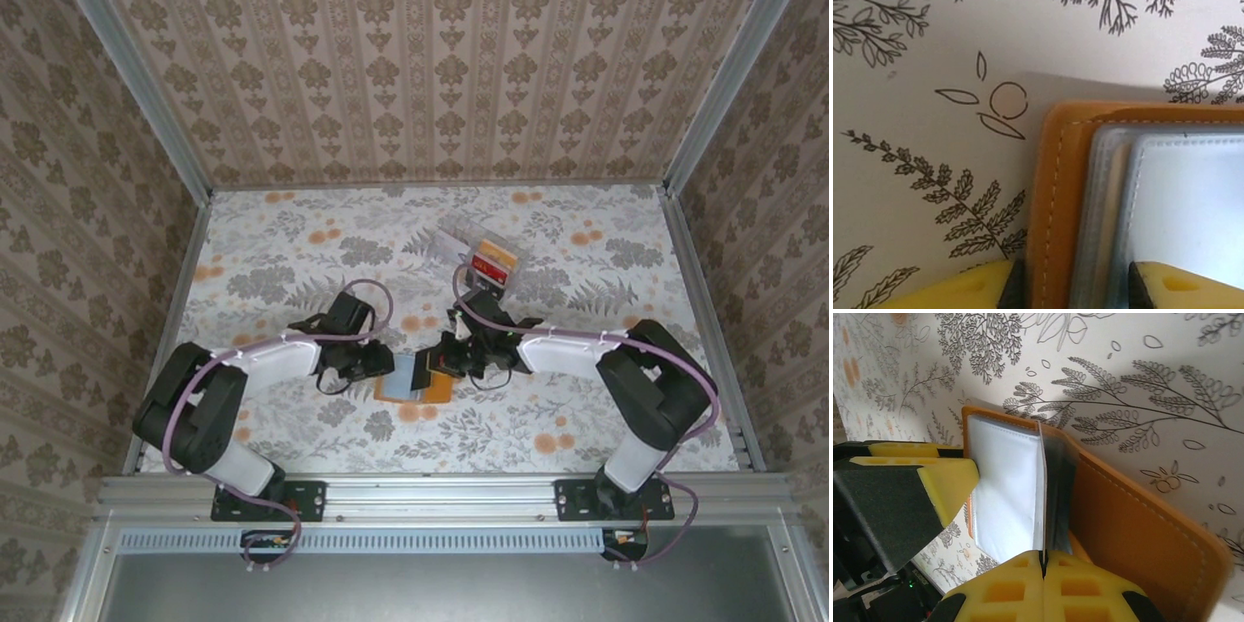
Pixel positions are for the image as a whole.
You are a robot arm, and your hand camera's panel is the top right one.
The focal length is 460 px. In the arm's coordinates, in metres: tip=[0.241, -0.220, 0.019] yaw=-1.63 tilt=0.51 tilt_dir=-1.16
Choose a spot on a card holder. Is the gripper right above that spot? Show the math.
Card holder: pixel (1046, 220)
Where the gripper would land: (1075, 282)
Error right in the picture ≈ -0.006 m
Error up in the picture ≈ 0.016 m
Picture right, in the arm's axes = (cos(yaw), sin(yaw)) = (cos(-1.63), sin(-1.63)) = (-0.059, -0.998)
Picture up, in the arm's axes = (-sin(yaw), cos(yaw)) = (0.998, -0.059)
Move = error right · picture right + error up · picture up = -0.006 · (-0.059, -0.998) + 0.016 · (0.998, -0.059) = (0.016, 0.005) m
Target = tip + move = (0.241, -0.220) + (0.016, 0.005) = (0.257, -0.215) m
Length of the move = √(0.016² + 0.005²) = 0.017 m
Lined up (within 0.02 m)? 0.017 < 0.02, so yes
